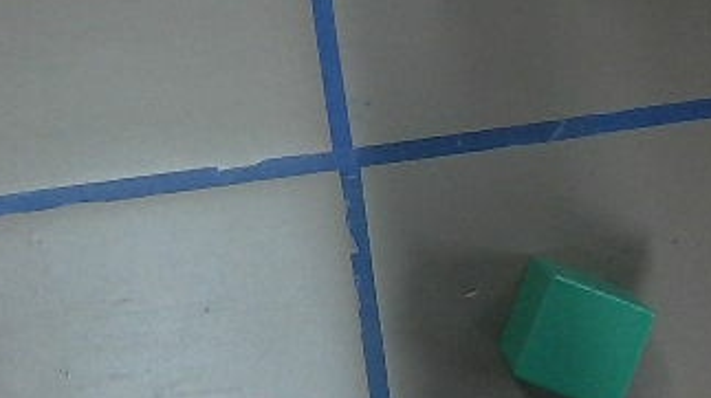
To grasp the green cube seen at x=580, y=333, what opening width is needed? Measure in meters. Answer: 0.062
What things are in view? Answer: A green cube and two crossing strips of blue tape are in view.
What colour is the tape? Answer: Blue
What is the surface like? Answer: It is a plain, smooth greyish surface with a few small specks and marks.
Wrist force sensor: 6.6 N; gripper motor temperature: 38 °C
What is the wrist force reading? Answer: The wrist force sensor reads 6.6 N.
